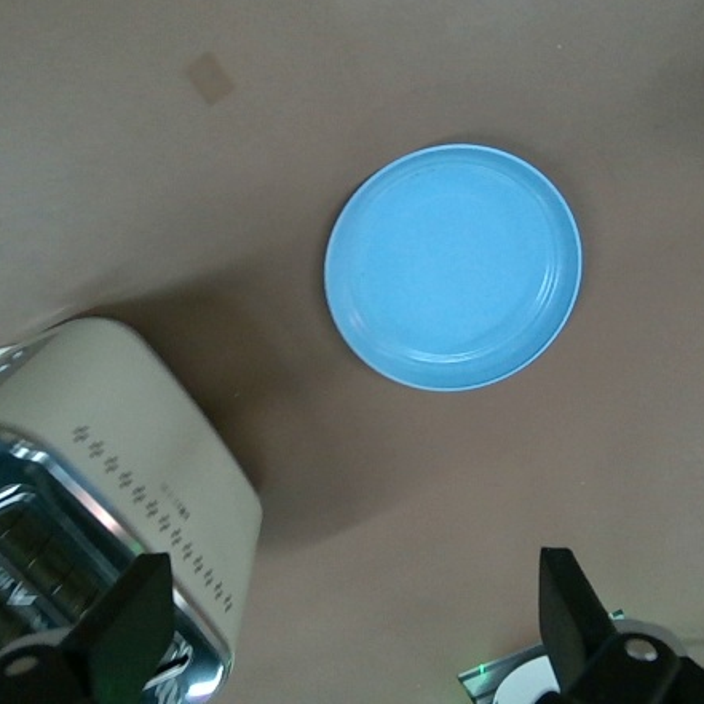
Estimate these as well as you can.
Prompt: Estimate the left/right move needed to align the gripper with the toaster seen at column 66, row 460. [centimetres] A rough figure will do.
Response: Left by 18 centimetres.

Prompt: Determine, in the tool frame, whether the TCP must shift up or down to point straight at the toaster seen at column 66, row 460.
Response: Down.

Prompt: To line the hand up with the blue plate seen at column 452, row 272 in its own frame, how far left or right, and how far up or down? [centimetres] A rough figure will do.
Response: Right by 5 centimetres; up by 8 centimetres.

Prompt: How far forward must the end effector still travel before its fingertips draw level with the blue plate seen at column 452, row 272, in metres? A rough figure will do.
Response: 0.34 metres.

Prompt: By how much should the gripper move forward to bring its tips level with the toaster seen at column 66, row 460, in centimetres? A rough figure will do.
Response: 18 centimetres.

